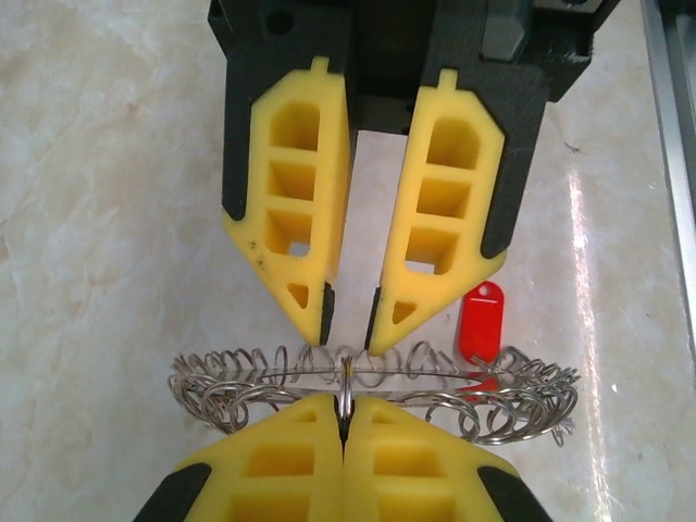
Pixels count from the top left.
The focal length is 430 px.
<question>What's the z-distance of pixel (29, 335) from the camera? Roughly is fine. Don't use digits.</question>
<answer>Twenty-nine centimetres</answer>
<question>From where this photo was taken, how far away is pixel (381, 85)? Roughly is fine. Don't use digits.</question>
<answer>Twelve centimetres</answer>
<question>Where along the depth axis is pixel (510, 358), counting from the camera? Roughly is fine. Don't use digits.</question>
<answer>Twenty-four centimetres</answer>
<question>In this picture, how far from the camera is pixel (110, 174)? Roughly is fine. Don't use digits.</question>
<answer>Thirty-one centimetres</answer>
<question>How far is pixel (380, 117) located from pixel (96, 439)? Roughly is fine. Don't use digits.</question>
<answer>Twenty-six centimetres</answer>
<question>Give the depth of pixel (96, 439) relative to the camera. Roughly is fine. Don't use digits.</question>
<answer>Twenty-seven centimetres</answer>
<question>How far is pixel (380, 117) from me, looking through this camera? Roughly is fine. Don't use digits.</question>
<answer>Fourteen centimetres</answer>
